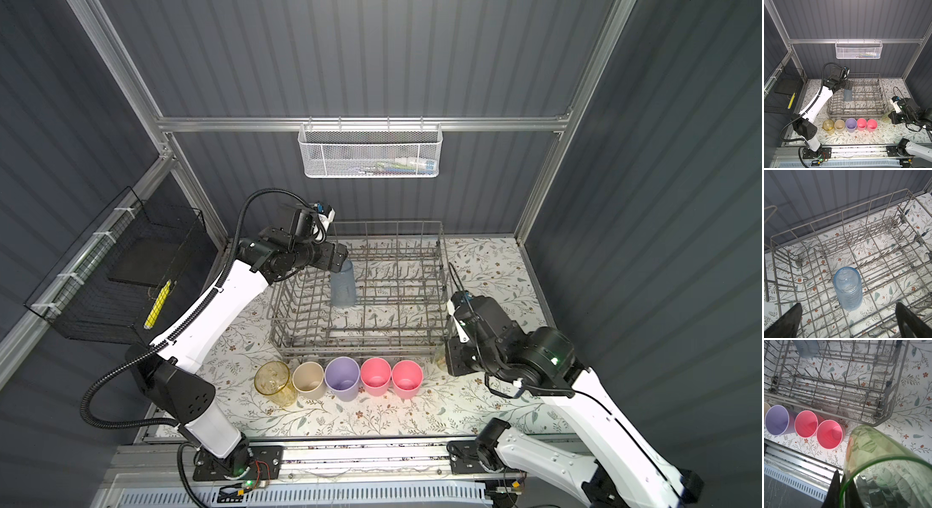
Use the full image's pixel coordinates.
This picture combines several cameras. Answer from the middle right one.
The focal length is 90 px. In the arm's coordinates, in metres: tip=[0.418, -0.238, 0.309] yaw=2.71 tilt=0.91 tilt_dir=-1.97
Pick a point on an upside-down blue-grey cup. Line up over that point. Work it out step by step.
Upside-down blue-grey cup: pixel (848, 290)
Where the gripper would land: (850, 304)
Gap right in the picture ≈ -0.002 m
Gap up in the picture ≈ 0.026 m
Picture right, in the arm's axes = (cos(yaw), sin(yaw)) = (cos(2.71), sin(2.71)) = (-0.908, 0.418)
Picture up, in the arm's axes = (-sin(yaw), cos(yaw)) = (-0.418, -0.908)
Move = gap right × picture right + gap up × picture up = -0.002 × (-0.908, 0.418) + 0.026 × (-0.418, -0.908) = (-0.009, -0.024) m
New position = tip + move = (0.418, -0.238) + (-0.009, -0.024) = (0.409, -0.262) m
Distance to move = √((-0.009)² + (-0.024)²) = 0.026 m
Lined up to begin with (within 0.02 m)? 0.026 ≥ 0.02, so no
